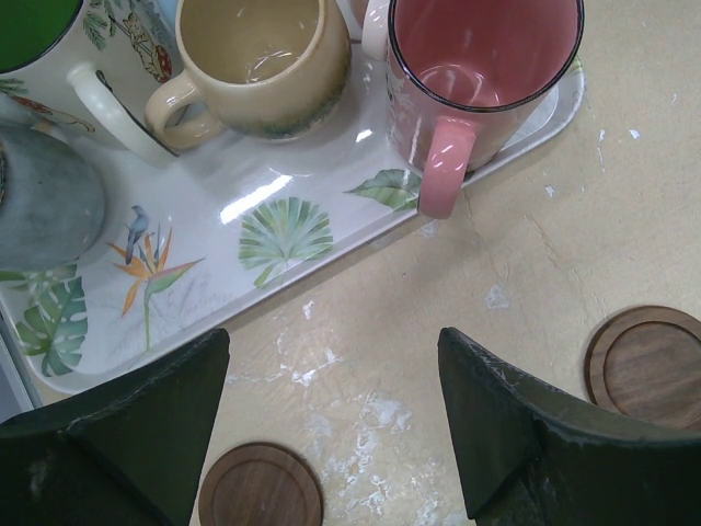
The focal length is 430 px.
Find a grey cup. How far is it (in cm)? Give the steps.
Pixel: (52, 194)
Endpoints: (52, 138), (52, 266)
Size in the image = 266 - 138 = 128 px
Real size ≈ 8.5 cm
Distance from the camera = focal length * real size / size in the image = 430 * 8.5 / 128 = 28.6 cm
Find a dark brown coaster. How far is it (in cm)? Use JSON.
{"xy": [261, 484], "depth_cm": 29.9}
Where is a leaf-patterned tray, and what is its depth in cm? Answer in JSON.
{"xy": [205, 236], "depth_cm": 31.6}
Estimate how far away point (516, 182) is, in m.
0.303
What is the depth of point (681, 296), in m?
0.286
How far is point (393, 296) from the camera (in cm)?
30.5
